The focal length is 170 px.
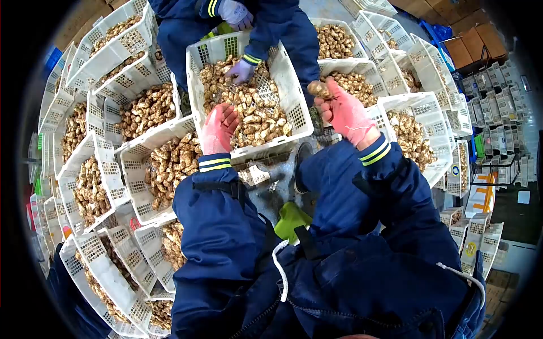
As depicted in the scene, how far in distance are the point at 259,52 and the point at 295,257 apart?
639 mm

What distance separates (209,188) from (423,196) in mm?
409

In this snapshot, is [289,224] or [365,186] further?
[289,224]

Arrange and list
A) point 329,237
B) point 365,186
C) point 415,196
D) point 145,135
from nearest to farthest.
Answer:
point 415,196 → point 365,186 → point 329,237 → point 145,135

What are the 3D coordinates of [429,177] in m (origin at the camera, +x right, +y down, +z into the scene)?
(0.584, 0.032, 0.518)

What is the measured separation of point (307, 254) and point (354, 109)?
305 millimetres

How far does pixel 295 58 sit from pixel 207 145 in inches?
19.65

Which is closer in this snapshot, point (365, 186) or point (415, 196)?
point (415, 196)

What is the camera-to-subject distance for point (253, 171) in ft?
2.666

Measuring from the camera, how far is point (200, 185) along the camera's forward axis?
0.295m

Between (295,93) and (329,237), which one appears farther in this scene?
(295,93)

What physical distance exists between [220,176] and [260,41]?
0.472 meters

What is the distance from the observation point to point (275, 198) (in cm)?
84.1

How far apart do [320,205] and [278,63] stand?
537 millimetres

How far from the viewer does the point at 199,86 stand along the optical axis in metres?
0.537

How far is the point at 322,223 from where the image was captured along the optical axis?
466 mm

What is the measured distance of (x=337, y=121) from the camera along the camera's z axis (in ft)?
1.094

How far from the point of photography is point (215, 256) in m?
0.241

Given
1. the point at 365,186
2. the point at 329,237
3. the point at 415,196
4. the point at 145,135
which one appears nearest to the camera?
the point at 415,196

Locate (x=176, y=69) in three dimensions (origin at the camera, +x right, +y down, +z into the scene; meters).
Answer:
(-0.449, -0.417, 0.534)

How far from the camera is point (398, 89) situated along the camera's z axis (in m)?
0.736

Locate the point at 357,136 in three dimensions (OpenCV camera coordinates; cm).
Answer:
(13.4, -6.1, 29.8)

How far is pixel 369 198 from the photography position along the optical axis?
0.356 metres
